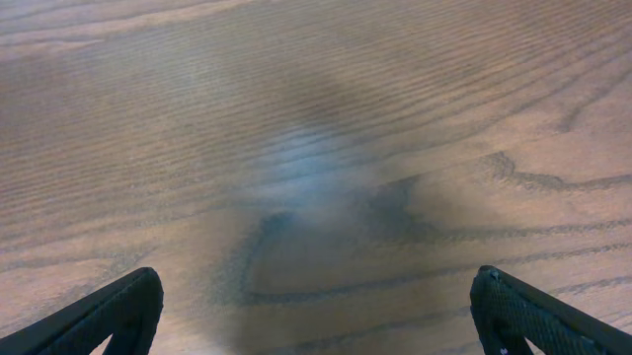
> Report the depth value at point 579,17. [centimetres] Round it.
Roughly 24 cm.
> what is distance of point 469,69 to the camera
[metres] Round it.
I'd estimate 0.22 m.
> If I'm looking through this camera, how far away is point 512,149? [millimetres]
The camera is 197 mm from point 512,149.
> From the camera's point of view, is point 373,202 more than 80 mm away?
Yes.
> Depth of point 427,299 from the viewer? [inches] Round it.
It's roughly 6 in from the lens.
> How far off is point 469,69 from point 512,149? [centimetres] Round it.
About 7 cm, straight-line.
